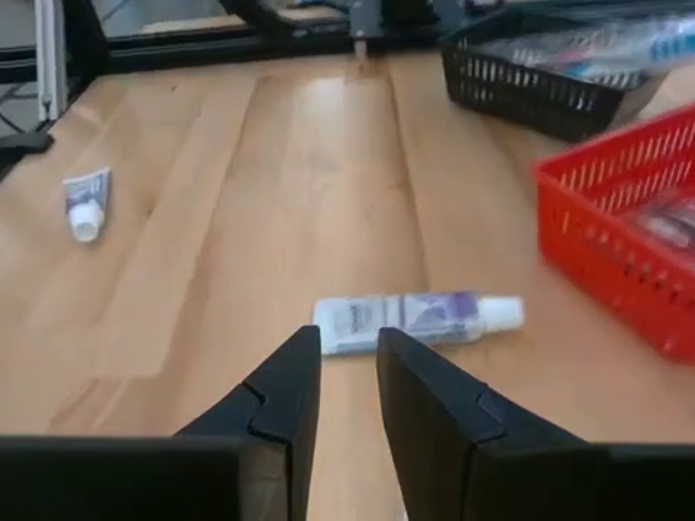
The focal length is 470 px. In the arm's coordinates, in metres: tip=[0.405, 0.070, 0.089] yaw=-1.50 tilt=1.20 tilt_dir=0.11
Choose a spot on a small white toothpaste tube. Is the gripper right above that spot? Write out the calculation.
Small white toothpaste tube: pixel (87, 188)
Going straight down, the gripper lands at: (370, 509)
Gap right in the picture ≈ -0.183 m
Gap up in the picture ≈ 0.217 m
Picture right, in the arm's axes = (cos(yaw), sin(yaw)) = (cos(-1.50), sin(-1.50)) = (0.071, -0.997)
Picture up, in the arm's axes = (-sin(yaw), cos(yaw)) = (0.997, 0.071)
Move = gap right · picture right + gap up · picture up = -0.183 · (0.071, -0.997) + 0.217 · (0.997, 0.071) = (0.203, 0.198) m
New position = tip + move = (0.405, 0.070) + (0.203, 0.198) = (0.608, 0.268) m
Length of the move = √(0.203² + 0.198²) = 0.284 m
Lined up (within 0.02 m)? 0.284 ≥ 0.02, so no
